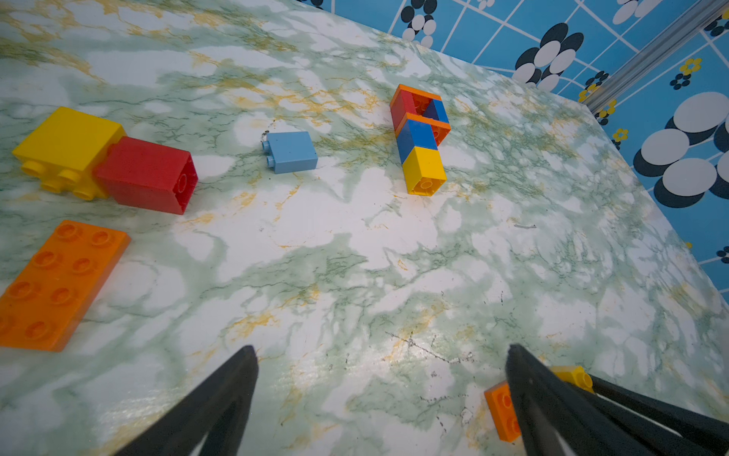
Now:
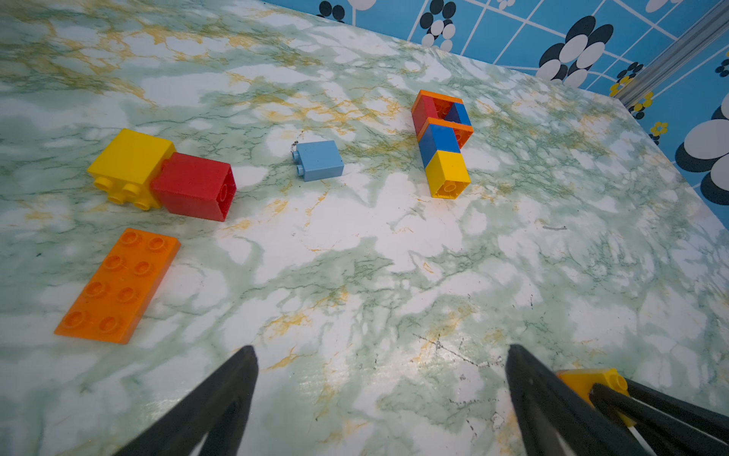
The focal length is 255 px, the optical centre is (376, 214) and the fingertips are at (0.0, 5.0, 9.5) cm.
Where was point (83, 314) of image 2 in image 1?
[5, 318]
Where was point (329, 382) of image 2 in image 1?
[297, 384]
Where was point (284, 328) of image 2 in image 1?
[249, 329]
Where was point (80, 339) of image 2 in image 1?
[4, 347]
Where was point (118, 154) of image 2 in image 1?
[53, 136]
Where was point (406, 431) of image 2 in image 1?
[376, 431]
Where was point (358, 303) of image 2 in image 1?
[330, 301]
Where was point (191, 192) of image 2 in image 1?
[144, 181]
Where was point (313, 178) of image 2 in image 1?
[284, 171]
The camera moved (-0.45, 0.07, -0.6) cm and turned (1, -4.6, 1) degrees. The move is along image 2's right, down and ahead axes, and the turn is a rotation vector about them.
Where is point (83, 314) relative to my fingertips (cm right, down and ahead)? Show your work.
In image 1: (5, 318)
Lens distortion: small, but non-square pixels can throw off triangulation
Depth ≈ 14.6 cm
Right of the camera ≈ -16.8 cm
Down from the camera ≈ 5.4 cm
From the fingertips = (right, down, depth) − fingertips = (-16.8, 5.4, 14.6) − (0.0, 5.0, 9.5) = (-16.8, 0.4, 5.1) cm
Is that point where the fingertips would close? no
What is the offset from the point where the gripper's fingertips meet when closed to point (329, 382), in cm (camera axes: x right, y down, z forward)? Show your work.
In image 1: (297, 384)
Lens distortion: small
Without the rotation = (297, 384) rotated by (-1, 4.6, -1) degrees = (321, 388)
Disparity in x = 321 − 329 = -8 px, too small to triangulate
Depth ≈ 17.7 cm
Right of the camera ≈ -3.2 cm
Down from the camera ≈ 10.9 cm
From the fingertips = (right, down, depth) − fingertips = (-3.2, 10.9, 17.7) − (0.0, 5.0, 9.5) = (-3.2, 5.9, 8.2) cm
Is that point where the fingertips would close? no
